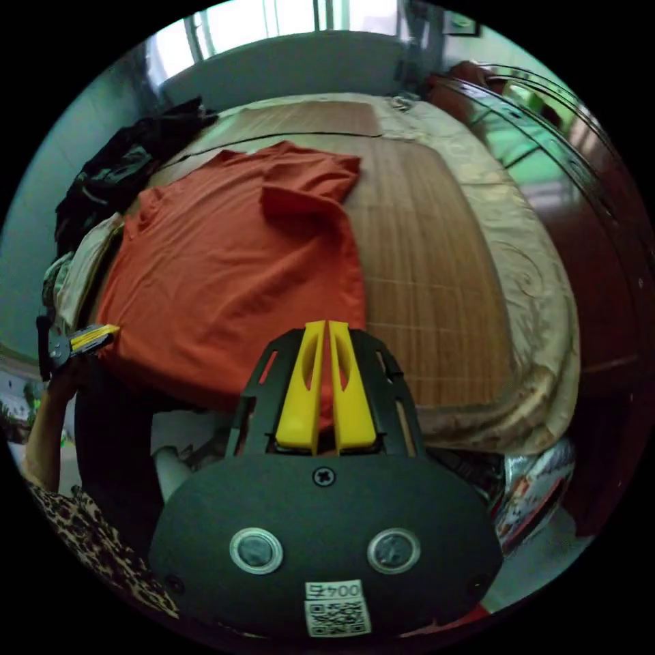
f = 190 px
### how far the point at (312, 310) from the point at (282, 280)
Use inches. Use a full sentence.
Measured in 3D, the distance from the point at (312, 310) to the point at (282, 280) is 2.5 inches.

### From the camera, how far is the point at (316, 240)? Use inches. Use a full sentence.
From the viewpoint of this photo, the point at (316, 240) is 10.7 inches away.

### What's the distance to the point at (312, 310) from the camera position? Use inches. Use a full sentence.
The image puts the point at (312, 310) at a depth of 9.6 inches.

